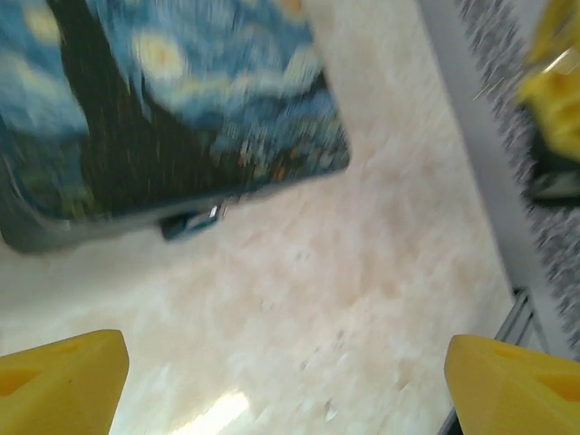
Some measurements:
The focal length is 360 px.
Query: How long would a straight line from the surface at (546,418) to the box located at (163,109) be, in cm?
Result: About 14.4 cm apart.
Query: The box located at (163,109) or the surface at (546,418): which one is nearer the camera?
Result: Going with the surface at (546,418).
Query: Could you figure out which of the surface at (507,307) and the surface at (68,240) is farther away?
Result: The surface at (507,307) is deeper.
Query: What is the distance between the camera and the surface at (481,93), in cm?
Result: Depth: 61.3 cm.
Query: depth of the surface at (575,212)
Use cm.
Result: The camera is 56.0 cm from the surface at (575,212).
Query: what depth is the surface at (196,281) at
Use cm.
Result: The camera is 21.4 cm from the surface at (196,281).
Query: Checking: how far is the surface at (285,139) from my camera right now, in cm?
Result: 18.3 cm from the camera.
